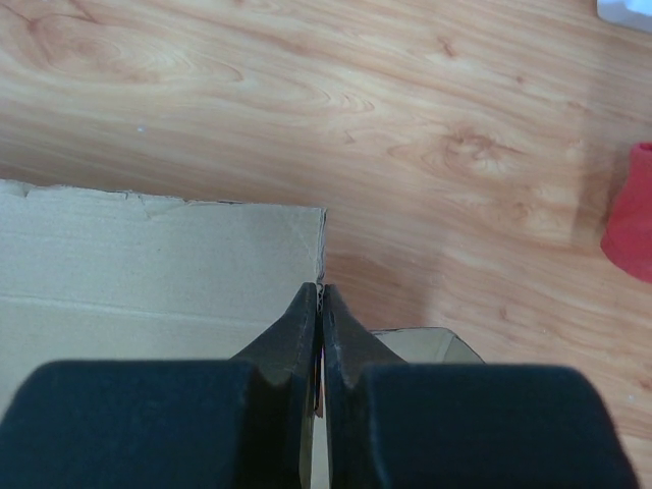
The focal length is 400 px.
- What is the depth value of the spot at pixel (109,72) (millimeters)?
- 275 mm
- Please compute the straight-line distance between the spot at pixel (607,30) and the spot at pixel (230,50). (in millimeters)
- 267 mm
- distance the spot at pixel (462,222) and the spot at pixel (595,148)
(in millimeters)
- 111 mm
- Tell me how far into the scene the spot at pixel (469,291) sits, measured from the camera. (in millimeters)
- 290 mm
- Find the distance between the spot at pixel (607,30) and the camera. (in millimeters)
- 279 mm
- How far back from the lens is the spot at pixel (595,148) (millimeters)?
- 284 mm
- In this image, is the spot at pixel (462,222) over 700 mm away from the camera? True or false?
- False
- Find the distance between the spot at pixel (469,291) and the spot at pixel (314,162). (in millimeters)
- 147 mm
